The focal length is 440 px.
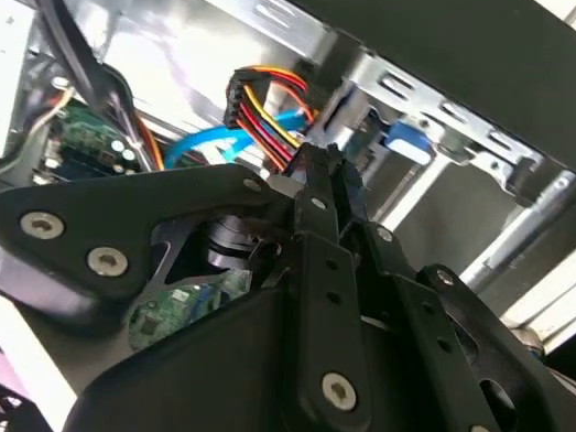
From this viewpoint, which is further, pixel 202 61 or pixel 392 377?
pixel 202 61

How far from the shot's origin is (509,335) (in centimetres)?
10.5

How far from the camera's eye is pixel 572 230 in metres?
0.17

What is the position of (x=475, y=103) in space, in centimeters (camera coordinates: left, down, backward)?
(-6.3, -3.8, -14.3)

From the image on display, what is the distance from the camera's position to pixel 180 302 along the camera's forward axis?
0.41 metres

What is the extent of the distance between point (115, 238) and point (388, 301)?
6.0cm

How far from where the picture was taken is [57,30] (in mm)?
175

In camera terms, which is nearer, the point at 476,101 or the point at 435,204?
the point at 476,101

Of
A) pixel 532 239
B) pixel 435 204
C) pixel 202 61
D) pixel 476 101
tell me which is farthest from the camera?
pixel 202 61

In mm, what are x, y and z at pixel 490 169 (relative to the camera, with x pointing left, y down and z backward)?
(-82, -19, -174)

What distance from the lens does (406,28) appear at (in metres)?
0.13

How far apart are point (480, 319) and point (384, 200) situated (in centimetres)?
8.9

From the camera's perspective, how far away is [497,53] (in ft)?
0.44

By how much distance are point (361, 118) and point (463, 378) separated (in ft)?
0.40

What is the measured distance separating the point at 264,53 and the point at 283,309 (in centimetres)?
25.6

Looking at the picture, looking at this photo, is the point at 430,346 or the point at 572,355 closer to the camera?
the point at 430,346

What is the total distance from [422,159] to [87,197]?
0.12 meters

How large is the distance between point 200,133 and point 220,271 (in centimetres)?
10.5

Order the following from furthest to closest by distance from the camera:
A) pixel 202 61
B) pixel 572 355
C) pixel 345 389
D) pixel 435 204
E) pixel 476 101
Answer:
pixel 572 355
pixel 202 61
pixel 435 204
pixel 476 101
pixel 345 389

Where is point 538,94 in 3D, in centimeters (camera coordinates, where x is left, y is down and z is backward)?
(-8.3, -4.0, -14.1)

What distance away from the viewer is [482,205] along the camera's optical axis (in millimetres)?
221

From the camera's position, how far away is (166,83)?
0.32 m

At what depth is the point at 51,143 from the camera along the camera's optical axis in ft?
1.04
